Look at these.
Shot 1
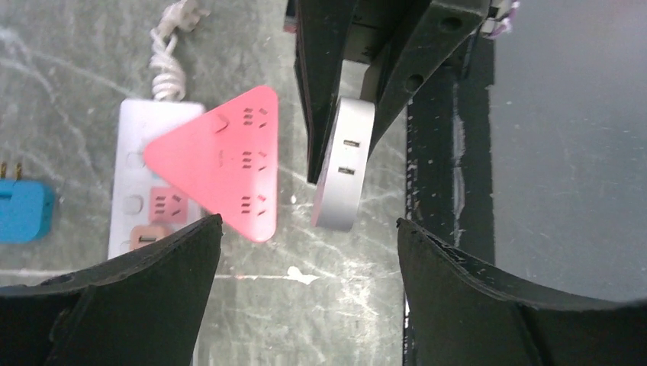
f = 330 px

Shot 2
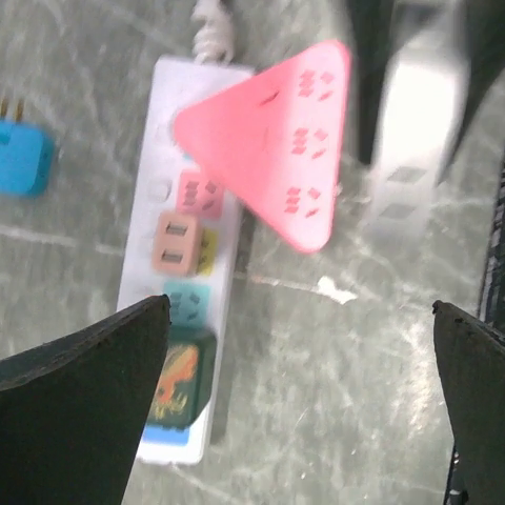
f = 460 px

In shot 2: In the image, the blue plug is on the left.
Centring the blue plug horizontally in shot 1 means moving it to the right.
